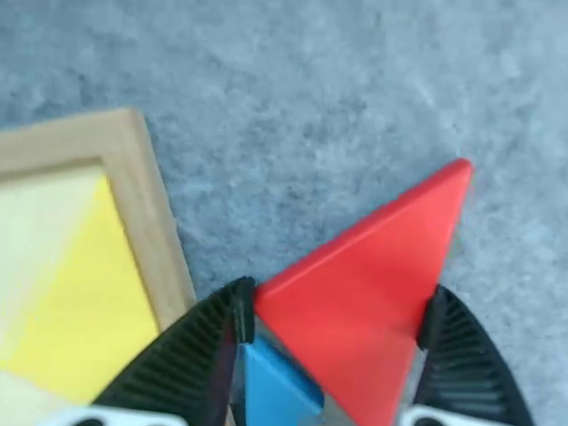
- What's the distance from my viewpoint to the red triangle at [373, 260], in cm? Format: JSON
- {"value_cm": 10.4}
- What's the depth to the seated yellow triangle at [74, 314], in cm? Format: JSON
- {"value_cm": 11.6}
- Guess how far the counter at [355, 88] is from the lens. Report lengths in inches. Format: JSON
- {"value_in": 3.9}
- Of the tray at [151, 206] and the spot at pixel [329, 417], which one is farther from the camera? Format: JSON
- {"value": "spot at pixel [329, 417]"}
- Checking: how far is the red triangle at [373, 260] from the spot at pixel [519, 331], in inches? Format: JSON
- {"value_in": 2.2}
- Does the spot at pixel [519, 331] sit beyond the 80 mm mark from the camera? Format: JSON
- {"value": true}
